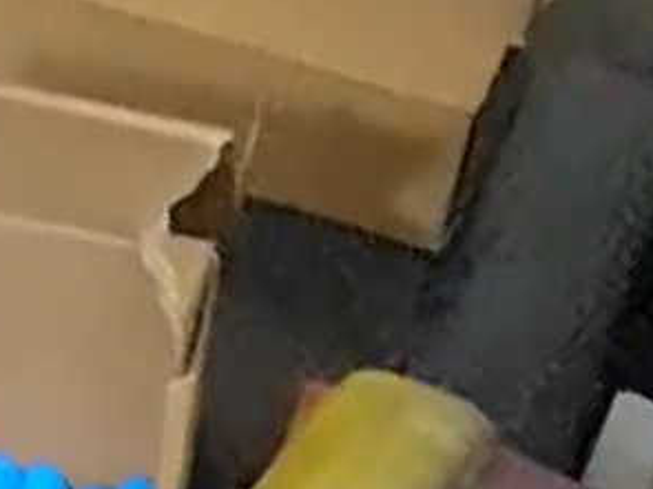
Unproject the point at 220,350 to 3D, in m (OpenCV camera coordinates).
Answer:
(-0.040, 0.040, 0.644)

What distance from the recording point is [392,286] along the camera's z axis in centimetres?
65.1

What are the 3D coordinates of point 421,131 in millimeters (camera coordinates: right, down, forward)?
(34, -41, 638)

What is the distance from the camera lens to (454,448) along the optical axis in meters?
0.431

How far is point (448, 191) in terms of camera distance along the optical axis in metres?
0.650

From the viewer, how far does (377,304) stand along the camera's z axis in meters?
0.656

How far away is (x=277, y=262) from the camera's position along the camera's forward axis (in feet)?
2.074

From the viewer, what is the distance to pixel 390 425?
432 millimetres

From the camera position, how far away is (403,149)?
0.639 meters

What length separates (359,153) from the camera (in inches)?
25.13

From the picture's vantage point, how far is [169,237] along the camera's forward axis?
1.459ft

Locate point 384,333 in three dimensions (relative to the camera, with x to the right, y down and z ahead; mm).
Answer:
(22, 35, 669)
